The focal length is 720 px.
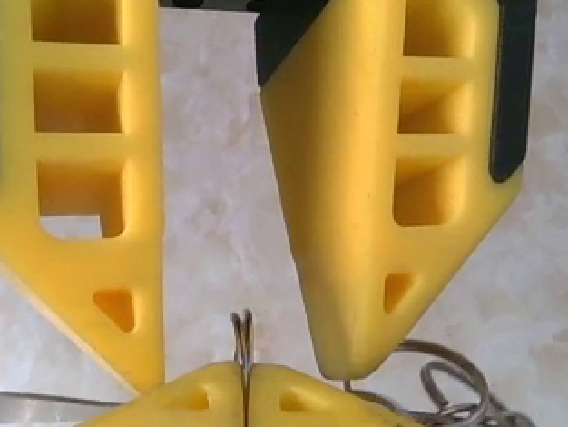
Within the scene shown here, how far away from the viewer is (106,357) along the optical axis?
0.091 metres

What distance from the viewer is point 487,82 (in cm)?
10.3

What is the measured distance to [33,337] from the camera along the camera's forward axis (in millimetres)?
477

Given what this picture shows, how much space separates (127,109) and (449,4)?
4.8cm

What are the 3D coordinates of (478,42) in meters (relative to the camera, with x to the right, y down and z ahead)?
(0.028, -0.024, 0.102)

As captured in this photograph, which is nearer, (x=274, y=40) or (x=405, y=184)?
(x=405, y=184)

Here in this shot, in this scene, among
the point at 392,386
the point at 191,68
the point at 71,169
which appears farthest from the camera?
the point at 191,68

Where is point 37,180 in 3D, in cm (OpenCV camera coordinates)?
(-3.0, -0.4, 8.4)

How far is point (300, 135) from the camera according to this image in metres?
0.127

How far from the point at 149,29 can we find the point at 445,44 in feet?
0.149

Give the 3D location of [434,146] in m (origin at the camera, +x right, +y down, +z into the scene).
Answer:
(0.021, -0.010, 0.102)

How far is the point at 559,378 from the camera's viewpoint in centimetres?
45.0

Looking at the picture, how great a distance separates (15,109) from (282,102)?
64 mm

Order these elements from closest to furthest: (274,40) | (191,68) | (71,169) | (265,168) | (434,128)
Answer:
1. (71,169)
2. (434,128)
3. (274,40)
4. (265,168)
5. (191,68)

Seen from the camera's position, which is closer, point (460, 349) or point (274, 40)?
point (274, 40)

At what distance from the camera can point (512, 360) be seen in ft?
1.494

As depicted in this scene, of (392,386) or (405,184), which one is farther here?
(392,386)

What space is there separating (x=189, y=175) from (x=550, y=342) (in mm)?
265

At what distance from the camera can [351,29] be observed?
0.105 metres

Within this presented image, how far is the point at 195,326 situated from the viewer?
0.475 meters

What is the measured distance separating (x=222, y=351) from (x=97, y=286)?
1.266 feet

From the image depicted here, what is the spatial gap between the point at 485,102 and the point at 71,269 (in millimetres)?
62

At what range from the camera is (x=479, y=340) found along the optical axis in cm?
46.2
